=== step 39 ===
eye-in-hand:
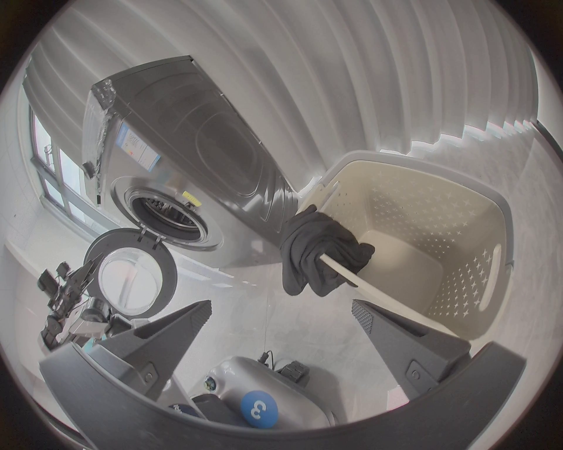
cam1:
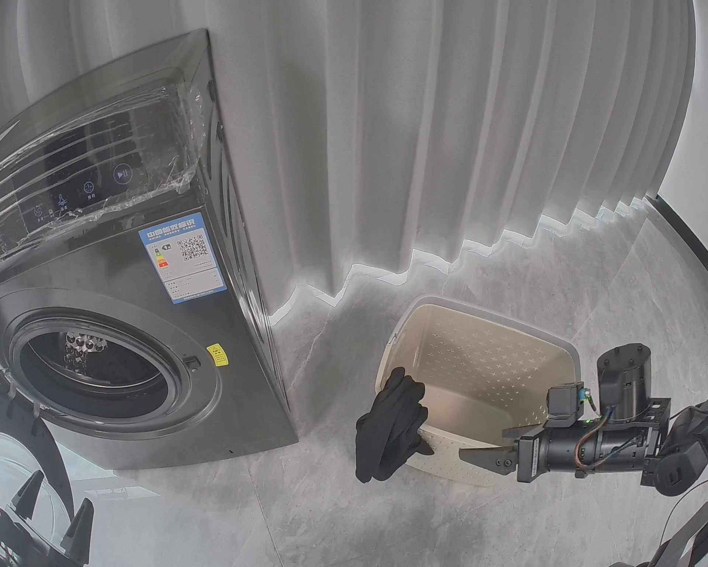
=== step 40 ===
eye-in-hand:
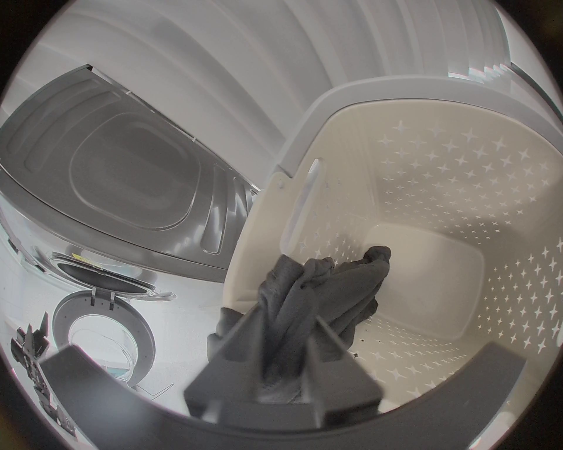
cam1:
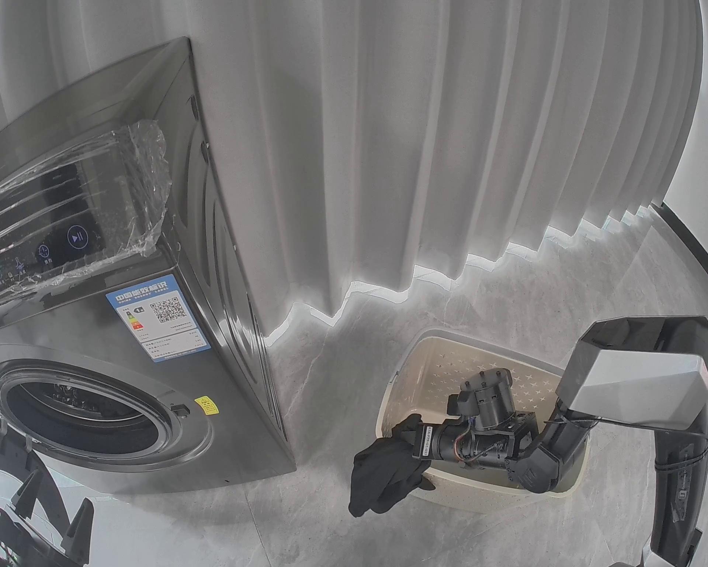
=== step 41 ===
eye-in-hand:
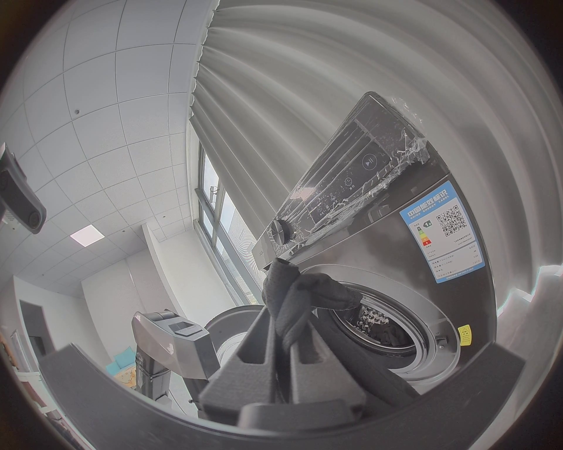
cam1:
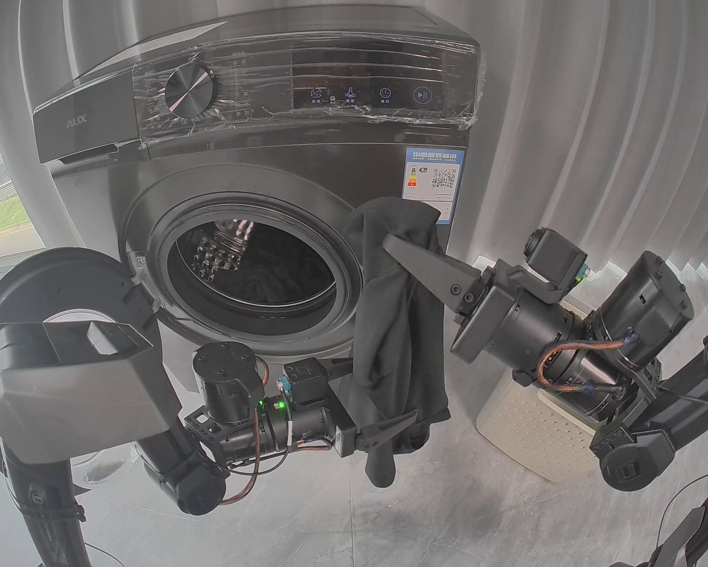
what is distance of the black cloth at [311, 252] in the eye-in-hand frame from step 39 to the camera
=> Somewhere near 247 millimetres.
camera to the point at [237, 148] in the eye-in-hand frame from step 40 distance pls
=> It's roughly 486 millimetres from the lens.
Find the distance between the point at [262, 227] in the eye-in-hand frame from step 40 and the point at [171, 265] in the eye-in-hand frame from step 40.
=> approx 198 millimetres
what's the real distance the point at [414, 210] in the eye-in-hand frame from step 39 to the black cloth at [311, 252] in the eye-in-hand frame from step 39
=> Best guess: 307 millimetres.
